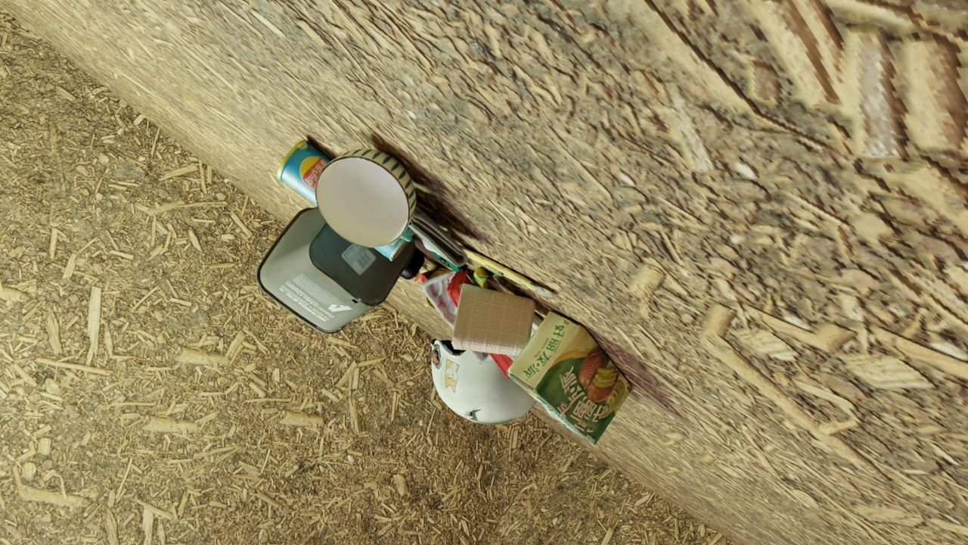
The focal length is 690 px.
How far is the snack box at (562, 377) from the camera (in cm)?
103.9
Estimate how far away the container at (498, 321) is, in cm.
103.0
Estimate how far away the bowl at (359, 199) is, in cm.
81.6
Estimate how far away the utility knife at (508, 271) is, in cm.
93.6
